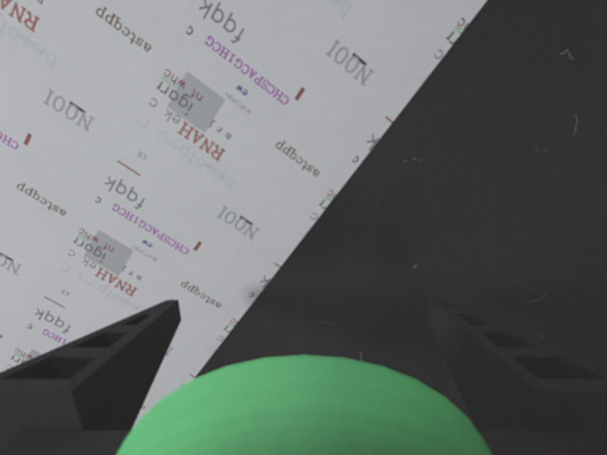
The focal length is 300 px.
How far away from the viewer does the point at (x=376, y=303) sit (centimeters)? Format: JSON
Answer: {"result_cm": 13.1}
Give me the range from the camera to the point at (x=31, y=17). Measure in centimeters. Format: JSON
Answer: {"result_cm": 9.8}
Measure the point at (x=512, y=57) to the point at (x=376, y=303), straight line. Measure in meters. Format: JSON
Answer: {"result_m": 0.102}
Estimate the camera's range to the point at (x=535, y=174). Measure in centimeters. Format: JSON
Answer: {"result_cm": 11.5}
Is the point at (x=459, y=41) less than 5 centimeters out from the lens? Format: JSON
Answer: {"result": false}
